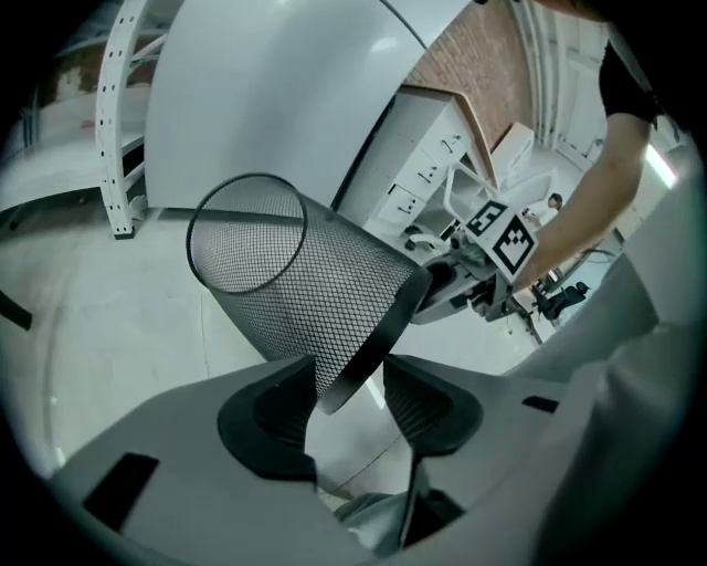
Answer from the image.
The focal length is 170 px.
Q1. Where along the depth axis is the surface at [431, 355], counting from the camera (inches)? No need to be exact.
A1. 18 inches.

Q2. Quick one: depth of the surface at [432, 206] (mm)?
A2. 1158 millimeters.

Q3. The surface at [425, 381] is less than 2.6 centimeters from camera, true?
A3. No.

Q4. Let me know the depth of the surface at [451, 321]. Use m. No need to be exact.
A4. 0.64 meters.

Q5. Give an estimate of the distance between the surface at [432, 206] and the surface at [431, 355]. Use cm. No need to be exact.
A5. 113 centimeters.

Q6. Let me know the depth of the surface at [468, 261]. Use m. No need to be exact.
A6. 0.19 meters.

